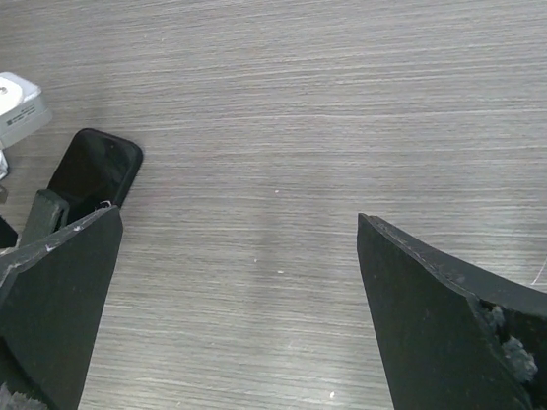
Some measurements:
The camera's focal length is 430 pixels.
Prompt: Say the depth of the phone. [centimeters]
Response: 38.6 centimetres.

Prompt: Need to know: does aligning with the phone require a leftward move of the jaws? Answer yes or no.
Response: Yes.

